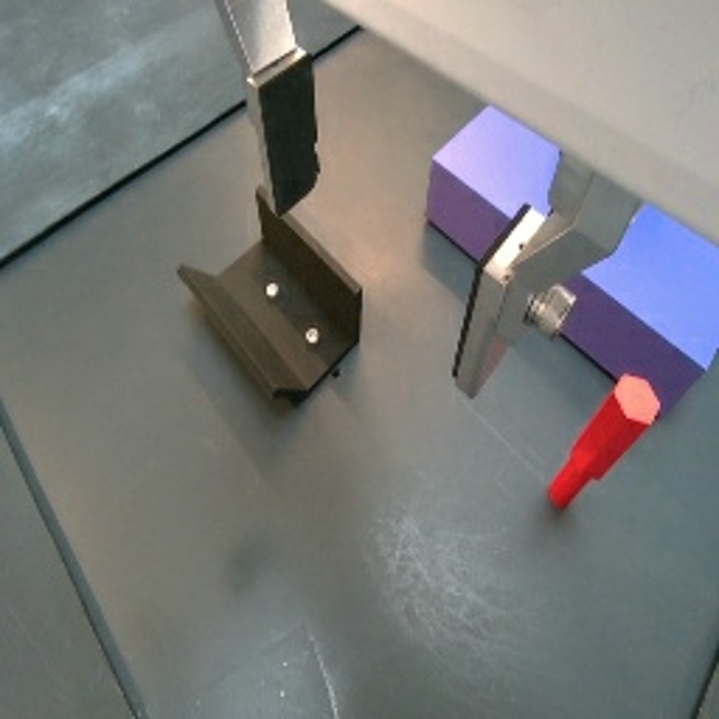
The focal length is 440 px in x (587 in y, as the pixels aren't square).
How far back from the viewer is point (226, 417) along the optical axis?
1.077ft

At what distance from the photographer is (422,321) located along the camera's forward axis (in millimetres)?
366

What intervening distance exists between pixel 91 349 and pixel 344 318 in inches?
8.12

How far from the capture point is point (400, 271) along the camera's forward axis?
39.0 centimetres

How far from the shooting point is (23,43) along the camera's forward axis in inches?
15.12

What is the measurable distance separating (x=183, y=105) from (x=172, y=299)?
185 millimetres

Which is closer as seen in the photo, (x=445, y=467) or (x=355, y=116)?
(x=445, y=467)

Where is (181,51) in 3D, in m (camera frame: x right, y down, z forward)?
(-0.179, -0.242, 0.456)

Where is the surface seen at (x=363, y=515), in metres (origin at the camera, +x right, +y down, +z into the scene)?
(0.008, 0.079, 0.297)

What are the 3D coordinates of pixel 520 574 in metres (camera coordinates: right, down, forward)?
(0.109, 0.104, 0.280)

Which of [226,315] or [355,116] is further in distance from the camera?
[355,116]

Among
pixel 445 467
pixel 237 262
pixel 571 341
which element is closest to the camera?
pixel 445 467

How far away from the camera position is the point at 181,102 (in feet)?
1.505

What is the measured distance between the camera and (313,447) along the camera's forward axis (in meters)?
0.318

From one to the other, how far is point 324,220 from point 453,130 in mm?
173

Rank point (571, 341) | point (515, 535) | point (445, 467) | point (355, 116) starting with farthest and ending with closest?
1. point (355, 116)
2. point (571, 341)
3. point (445, 467)
4. point (515, 535)

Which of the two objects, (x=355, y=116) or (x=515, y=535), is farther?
(x=355, y=116)

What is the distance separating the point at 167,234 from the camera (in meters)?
0.408

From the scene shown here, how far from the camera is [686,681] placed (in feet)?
0.838

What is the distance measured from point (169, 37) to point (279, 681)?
0.462 meters

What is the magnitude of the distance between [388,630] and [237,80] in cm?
44.7

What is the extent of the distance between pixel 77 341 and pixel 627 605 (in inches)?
16.80

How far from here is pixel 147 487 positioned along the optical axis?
304 millimetres
